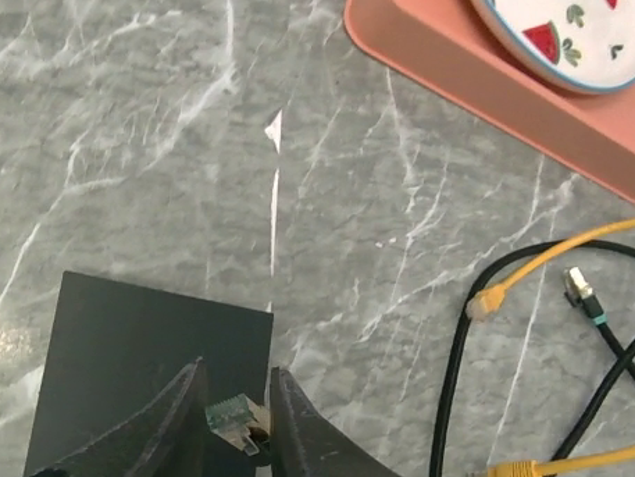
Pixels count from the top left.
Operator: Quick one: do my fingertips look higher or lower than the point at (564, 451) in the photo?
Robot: higher
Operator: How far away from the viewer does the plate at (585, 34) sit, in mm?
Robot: 394
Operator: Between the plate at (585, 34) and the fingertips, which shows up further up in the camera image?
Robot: the plate at (585, 34)
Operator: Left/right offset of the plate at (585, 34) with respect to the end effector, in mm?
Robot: right by 240
